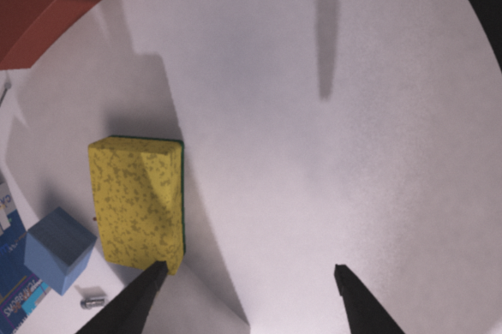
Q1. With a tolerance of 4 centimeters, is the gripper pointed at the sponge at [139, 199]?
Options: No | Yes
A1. No

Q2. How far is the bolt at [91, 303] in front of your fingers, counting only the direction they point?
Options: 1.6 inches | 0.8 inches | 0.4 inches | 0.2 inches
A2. 1.6 inches

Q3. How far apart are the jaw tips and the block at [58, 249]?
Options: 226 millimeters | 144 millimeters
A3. 144 millimeters

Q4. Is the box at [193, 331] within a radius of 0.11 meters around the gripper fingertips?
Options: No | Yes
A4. Yes

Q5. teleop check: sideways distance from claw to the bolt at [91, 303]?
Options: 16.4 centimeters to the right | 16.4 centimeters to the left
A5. 16.4 centimeters to the left

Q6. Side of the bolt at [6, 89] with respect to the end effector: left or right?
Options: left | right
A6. left

